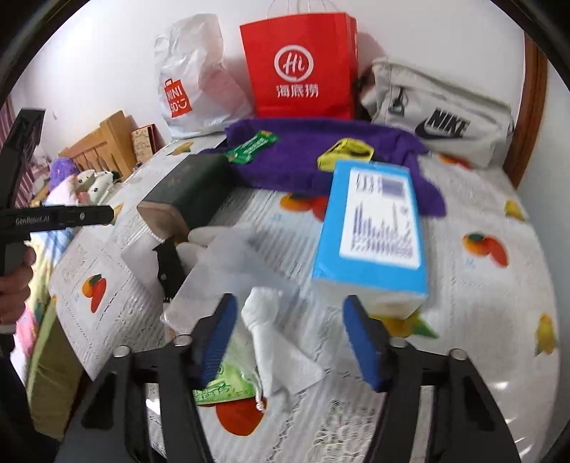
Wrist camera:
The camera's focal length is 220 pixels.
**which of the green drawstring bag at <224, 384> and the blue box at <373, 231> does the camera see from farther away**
blue box

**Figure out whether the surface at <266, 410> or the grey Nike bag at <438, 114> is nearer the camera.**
surface at <266, 410>

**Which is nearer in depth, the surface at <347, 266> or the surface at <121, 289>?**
surface at <347, 266>

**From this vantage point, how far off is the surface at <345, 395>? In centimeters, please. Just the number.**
13.9

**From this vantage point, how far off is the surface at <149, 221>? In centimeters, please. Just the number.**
24.3

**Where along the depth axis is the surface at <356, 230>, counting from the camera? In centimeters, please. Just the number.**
16.8

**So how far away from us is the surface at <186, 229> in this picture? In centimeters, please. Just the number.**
23.5

